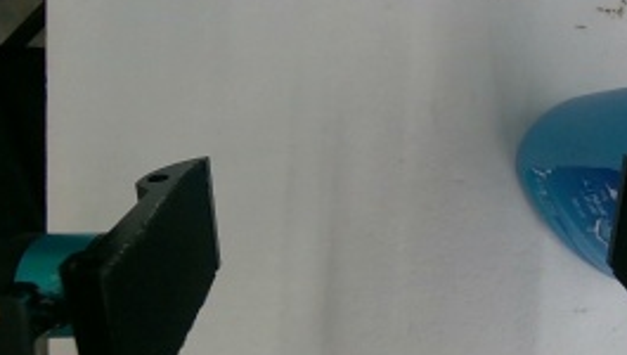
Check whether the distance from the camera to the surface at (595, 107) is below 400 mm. yes
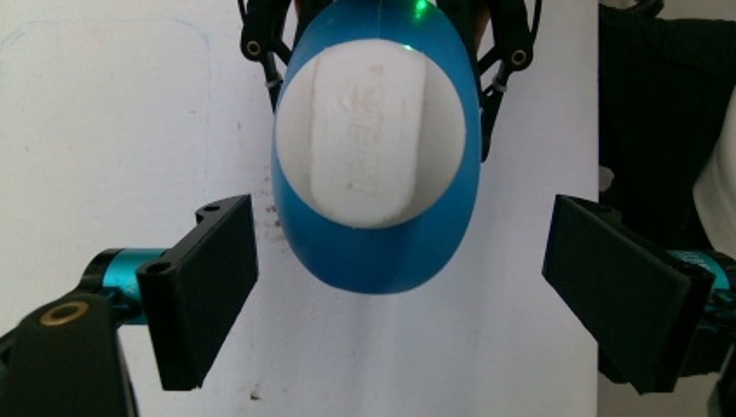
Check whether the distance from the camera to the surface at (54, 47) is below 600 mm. yes
